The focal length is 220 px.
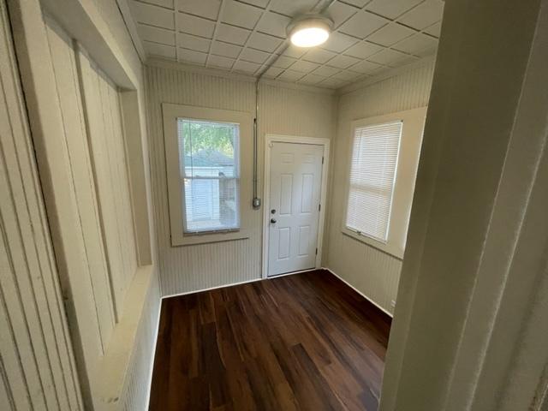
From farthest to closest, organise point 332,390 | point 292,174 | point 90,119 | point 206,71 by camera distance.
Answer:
point 292,174
point 206,71
point 332,390
point 90,119

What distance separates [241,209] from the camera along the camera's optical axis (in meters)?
2.82

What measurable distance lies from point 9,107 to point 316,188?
302 centimetres

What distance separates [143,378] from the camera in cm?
148

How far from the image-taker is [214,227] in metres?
2.75

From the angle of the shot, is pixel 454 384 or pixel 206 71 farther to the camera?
pixel 206 71

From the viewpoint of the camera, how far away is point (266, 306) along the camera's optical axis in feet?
8.50

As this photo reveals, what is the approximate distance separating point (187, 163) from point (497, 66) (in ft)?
8.37

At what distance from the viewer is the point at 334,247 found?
332 cm

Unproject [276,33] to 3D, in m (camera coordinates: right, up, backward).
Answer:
(0.02, 1.33, -1.71)

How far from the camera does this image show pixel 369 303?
2703mm

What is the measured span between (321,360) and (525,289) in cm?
205

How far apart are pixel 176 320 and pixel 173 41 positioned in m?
2.64

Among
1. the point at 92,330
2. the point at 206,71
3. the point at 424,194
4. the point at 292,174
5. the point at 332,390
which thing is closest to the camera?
the point at 424,194

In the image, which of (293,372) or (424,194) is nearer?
(424,194)

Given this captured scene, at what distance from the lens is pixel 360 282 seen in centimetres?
288

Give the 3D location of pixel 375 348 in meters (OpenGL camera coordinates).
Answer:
(0.95, -1.34, -2.07)

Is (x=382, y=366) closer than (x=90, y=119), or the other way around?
(x=90, y=119)

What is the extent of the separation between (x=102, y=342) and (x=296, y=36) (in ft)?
7.18

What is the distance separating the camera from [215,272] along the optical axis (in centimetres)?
287

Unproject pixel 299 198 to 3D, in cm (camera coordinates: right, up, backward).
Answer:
(36, 10, -316)

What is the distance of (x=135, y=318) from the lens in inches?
52.0

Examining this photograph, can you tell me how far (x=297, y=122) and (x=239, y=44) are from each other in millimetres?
1261
